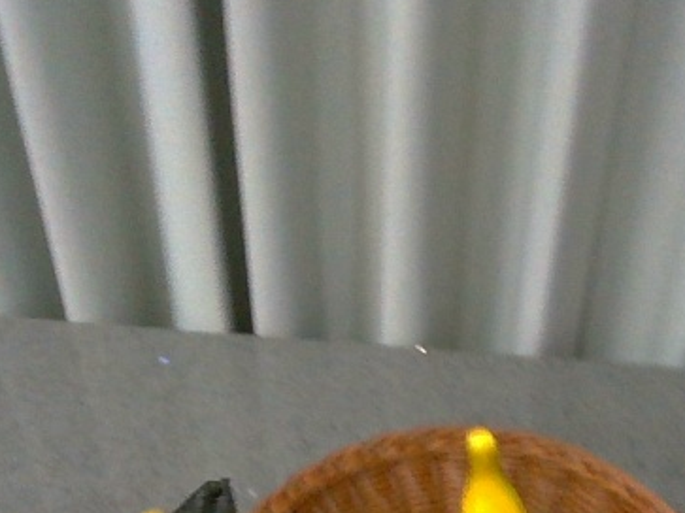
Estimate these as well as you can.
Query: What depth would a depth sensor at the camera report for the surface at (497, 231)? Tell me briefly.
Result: Somewhere near 62.5 centimetres.
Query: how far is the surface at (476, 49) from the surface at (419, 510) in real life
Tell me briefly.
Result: Roughly 33.4 centimetres.
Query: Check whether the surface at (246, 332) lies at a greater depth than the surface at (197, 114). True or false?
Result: true
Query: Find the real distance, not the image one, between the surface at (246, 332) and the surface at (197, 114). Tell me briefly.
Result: Looks like 20.6 centimetres.
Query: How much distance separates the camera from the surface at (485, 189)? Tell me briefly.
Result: Estimated at 61.1 centimetres.
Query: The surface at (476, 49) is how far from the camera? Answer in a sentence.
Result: The depth is 56.4 centimetres.
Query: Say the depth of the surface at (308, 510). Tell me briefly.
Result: Depth: 40.4 centimetres.
